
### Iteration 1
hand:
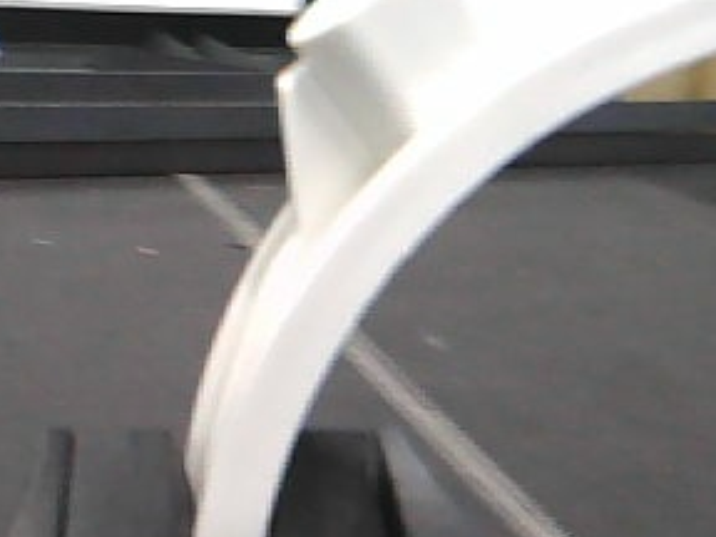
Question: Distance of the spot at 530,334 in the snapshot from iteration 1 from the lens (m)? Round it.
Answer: 1.07

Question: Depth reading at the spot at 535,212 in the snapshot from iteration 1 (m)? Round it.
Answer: 1.38


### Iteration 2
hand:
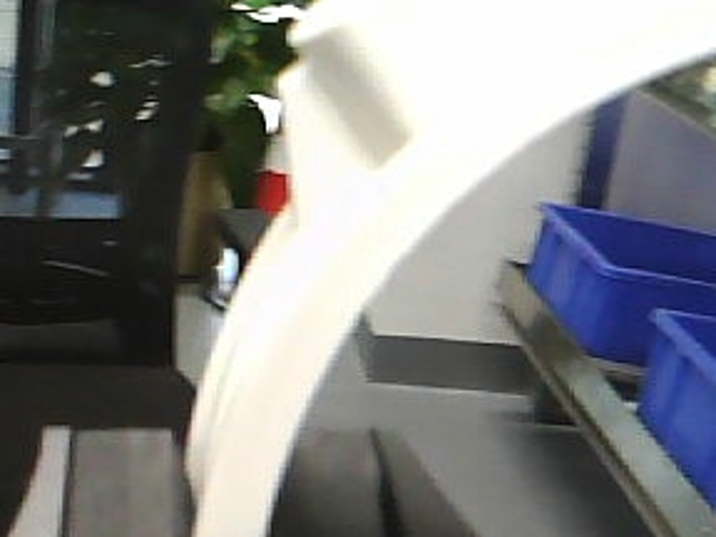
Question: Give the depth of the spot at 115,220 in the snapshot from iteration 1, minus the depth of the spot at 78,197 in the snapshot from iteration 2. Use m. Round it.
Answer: -0.49

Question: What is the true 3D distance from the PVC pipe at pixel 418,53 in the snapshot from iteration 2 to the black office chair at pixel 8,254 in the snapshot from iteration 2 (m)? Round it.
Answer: 1.59

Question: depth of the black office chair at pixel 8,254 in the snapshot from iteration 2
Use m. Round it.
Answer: 1.62

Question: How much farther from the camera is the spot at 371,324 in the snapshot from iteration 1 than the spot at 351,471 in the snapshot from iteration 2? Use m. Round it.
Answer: 0.94

